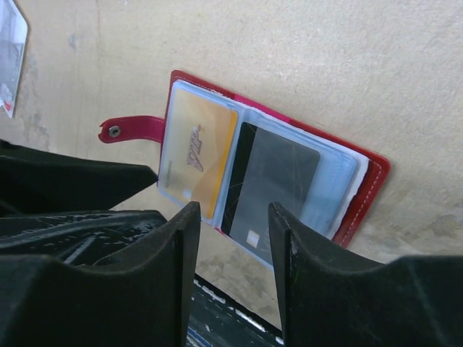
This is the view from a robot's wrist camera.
If the picture were gradually cropped from its right side, which of the black card seen at x=273, y=170 or the gold card seen at x=200, y=130 would survive longer?
the gold card
If I stand where the camera is, which way do I move my hand to go from the black card seen at x=273, y=170 to the gold card seen at x=200, y=130, left or right?
left
